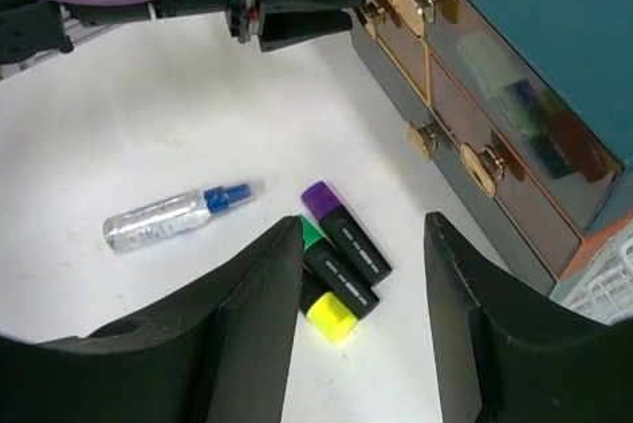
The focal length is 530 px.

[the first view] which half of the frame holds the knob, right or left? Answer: Right.
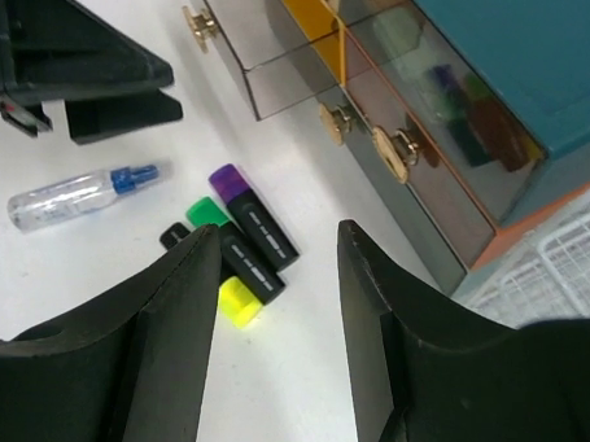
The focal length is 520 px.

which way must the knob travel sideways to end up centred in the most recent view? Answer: Right.
